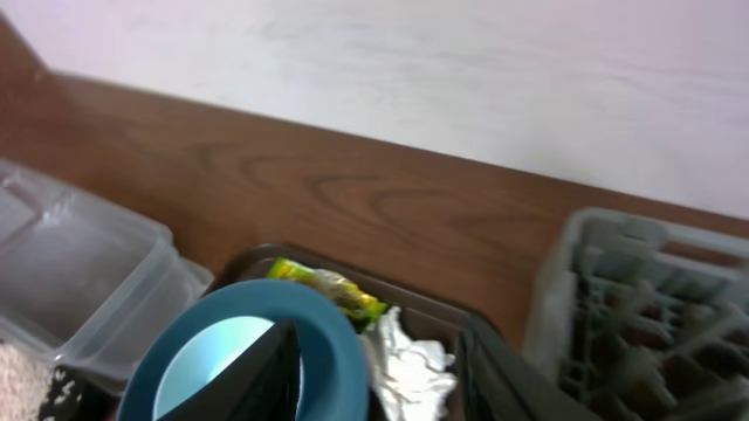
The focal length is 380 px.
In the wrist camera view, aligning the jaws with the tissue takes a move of 3.3 cm right and 18.5 cm down.
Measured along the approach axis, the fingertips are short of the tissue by 15.0 cm.
